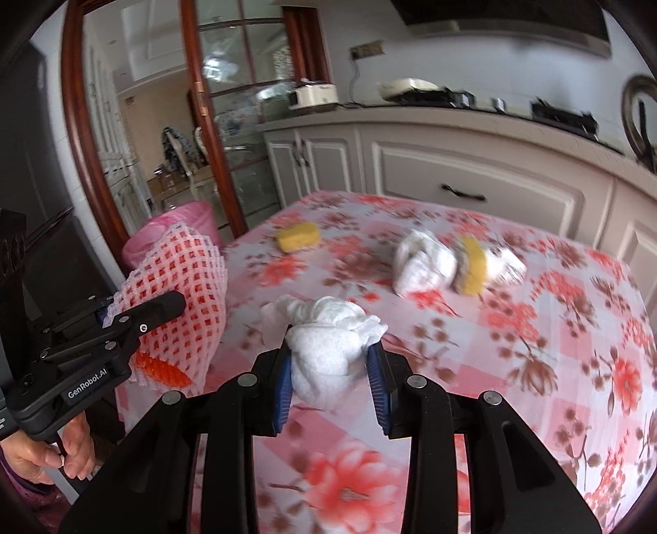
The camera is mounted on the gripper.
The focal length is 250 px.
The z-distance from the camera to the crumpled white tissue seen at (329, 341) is 11.0 cm.
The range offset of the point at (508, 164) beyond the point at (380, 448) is 24.7 cm.
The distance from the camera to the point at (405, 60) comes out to 89.2 cm.
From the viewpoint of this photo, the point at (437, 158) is 56.0 cm away.
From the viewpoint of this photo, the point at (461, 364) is 21.0 cm away.
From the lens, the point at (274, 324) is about 15.3 cm away.
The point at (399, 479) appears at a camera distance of 14.0 cm.
